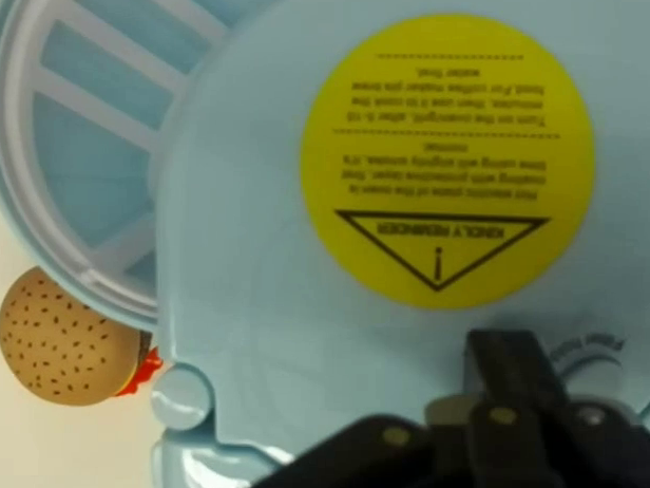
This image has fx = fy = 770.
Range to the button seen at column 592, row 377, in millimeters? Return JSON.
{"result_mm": 173}

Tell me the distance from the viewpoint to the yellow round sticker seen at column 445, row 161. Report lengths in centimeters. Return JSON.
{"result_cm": 17.3}

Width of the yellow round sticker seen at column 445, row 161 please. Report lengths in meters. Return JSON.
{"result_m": 0.065}

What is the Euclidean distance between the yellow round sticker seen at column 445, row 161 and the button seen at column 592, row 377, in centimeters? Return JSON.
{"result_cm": 5.9}

